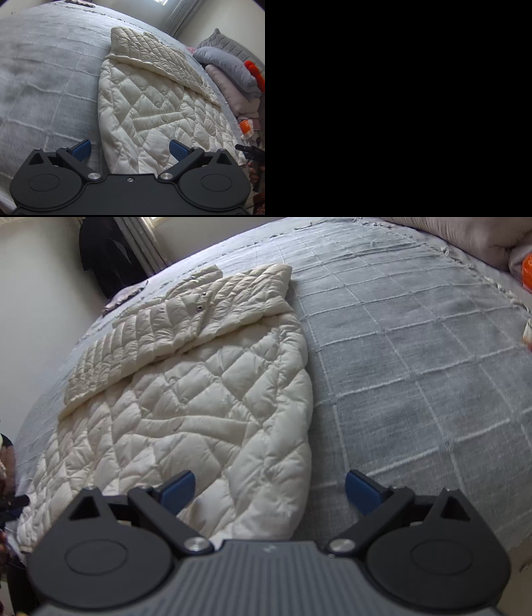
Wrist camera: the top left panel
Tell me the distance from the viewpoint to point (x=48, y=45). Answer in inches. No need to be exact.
8 inches
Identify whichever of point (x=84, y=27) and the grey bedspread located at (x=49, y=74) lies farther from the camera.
point (x=84, y=27)
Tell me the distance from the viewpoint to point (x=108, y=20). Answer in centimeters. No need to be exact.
57 centimeters
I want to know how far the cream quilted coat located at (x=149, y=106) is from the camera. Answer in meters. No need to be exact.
0.21 meters
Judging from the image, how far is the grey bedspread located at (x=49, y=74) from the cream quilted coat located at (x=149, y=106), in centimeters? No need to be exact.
18 centimeters
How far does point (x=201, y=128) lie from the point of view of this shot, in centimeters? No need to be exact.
24 centimeters
